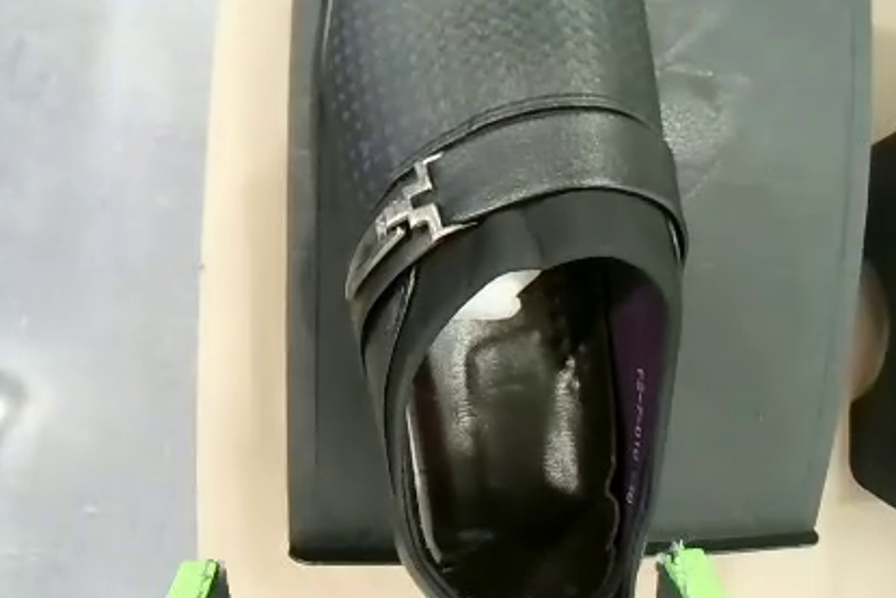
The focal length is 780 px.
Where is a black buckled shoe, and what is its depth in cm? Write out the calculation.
Position in the image: (493, 134)
Edge pixels: (348, 273), (679, 212)
Size in pixels = √((679 − 348)² + (273 − 212)²) = 337 px
Physical size ≈ 8.1 cm
Distance = focal length × physical size ÷ size in pixels = 780 × 8.1 ÷ 337 = 18.7 cm
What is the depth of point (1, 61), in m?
1.165
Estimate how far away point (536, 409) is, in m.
0.233
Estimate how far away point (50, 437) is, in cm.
117.2
